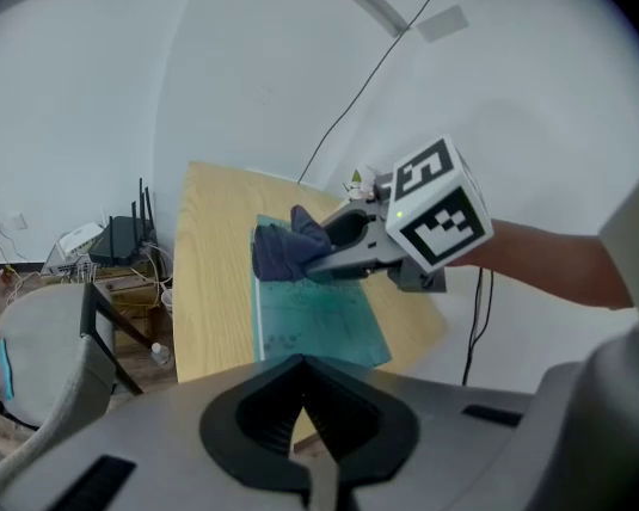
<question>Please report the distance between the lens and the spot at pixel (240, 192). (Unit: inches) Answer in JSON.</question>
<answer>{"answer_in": 15.3}</answer>
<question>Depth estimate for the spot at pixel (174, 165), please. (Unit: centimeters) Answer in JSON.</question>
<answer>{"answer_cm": 49.2}</answer>
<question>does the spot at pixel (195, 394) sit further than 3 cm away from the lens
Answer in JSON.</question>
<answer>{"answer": true}</answer>
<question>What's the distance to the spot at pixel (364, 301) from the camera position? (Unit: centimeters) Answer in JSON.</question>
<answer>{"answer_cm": 26.7}</answer>
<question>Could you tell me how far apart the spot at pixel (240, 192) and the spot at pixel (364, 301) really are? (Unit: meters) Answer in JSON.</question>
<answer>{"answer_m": 0.356}</answer>
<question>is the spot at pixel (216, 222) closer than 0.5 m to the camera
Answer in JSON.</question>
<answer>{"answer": true}</answer>
